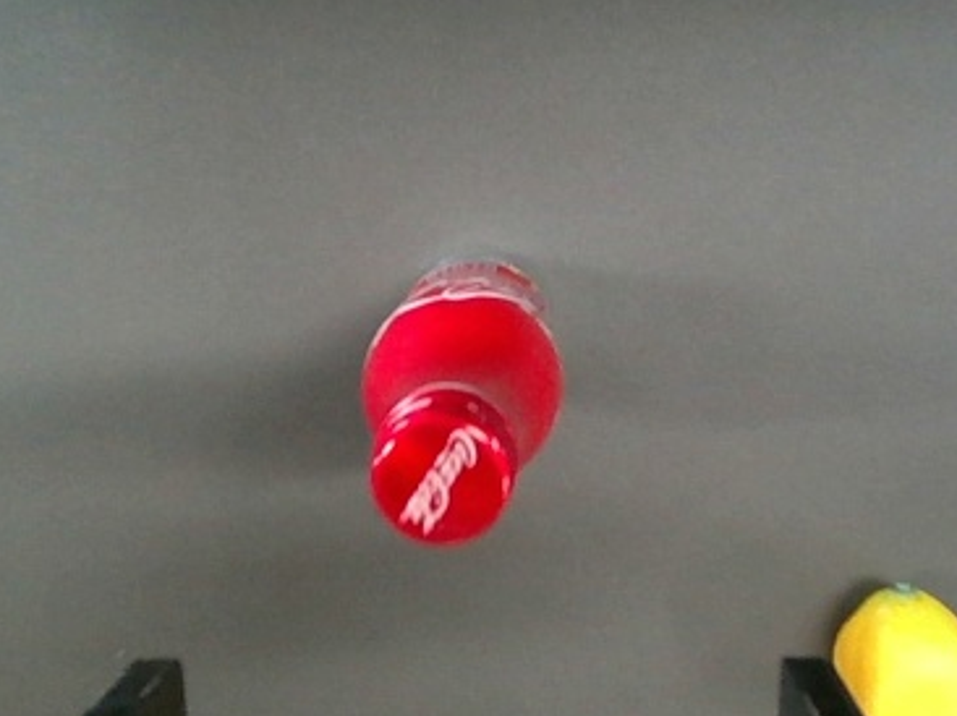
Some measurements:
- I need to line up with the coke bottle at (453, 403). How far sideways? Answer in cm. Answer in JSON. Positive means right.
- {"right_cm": -0.6}
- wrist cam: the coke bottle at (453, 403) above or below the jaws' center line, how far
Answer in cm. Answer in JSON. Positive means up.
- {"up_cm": 3.3}
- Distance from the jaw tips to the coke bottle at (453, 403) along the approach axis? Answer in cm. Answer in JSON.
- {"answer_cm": 4.8}
